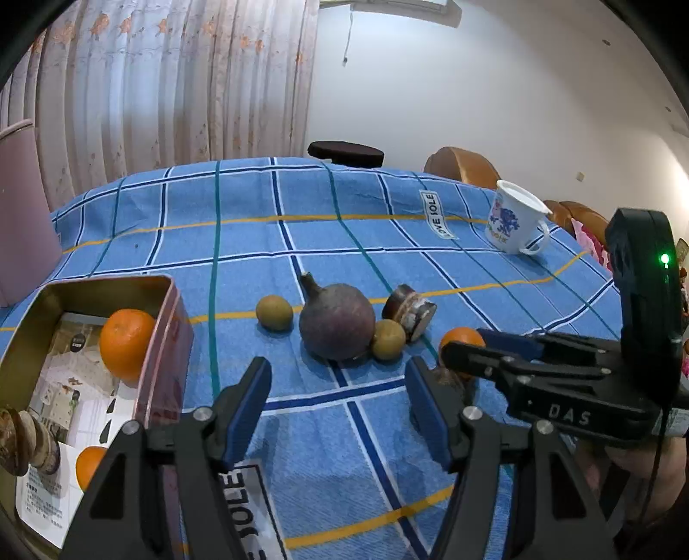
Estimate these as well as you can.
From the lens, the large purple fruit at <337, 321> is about 149mm away.
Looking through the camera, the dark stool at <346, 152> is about 1747mm away.
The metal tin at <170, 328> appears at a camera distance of 130mm.
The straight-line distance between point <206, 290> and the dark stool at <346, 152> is 1872mm.
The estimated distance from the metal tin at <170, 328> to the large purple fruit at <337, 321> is 98mm.
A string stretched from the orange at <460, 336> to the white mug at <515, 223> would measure 284mm.
